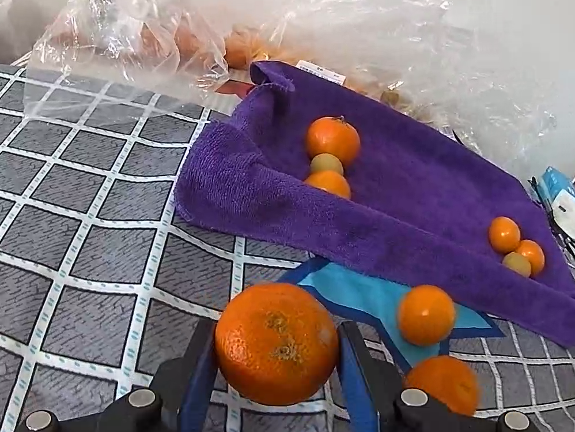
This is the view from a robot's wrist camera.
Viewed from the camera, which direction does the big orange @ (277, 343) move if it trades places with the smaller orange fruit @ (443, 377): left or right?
Right
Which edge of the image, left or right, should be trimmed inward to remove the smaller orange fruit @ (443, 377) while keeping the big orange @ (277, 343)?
Right
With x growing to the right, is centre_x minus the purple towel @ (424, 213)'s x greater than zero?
No
